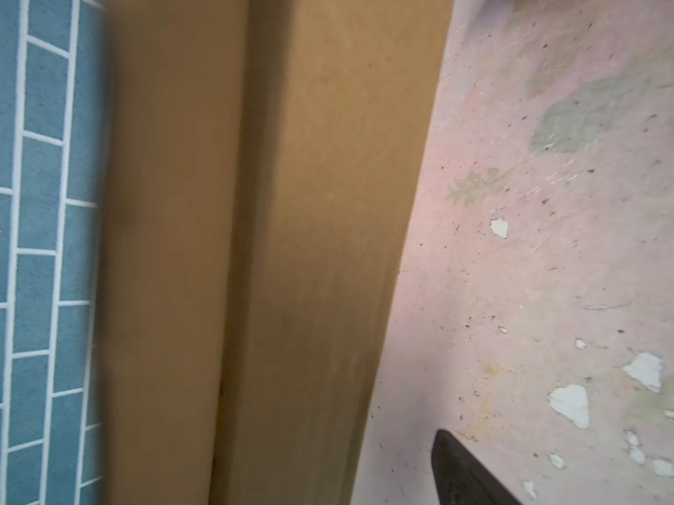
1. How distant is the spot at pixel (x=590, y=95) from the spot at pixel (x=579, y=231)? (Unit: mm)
Roughly 70 millimetres in a straight line.
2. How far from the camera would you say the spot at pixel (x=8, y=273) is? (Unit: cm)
That's 31.8 centimetres.
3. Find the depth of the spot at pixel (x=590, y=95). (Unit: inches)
I'd say 7.1 inches.
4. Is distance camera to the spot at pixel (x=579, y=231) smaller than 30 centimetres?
Yep
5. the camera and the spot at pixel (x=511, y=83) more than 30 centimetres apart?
Nope
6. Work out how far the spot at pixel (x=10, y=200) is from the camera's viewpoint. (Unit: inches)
Estimated at 12.3 inches.
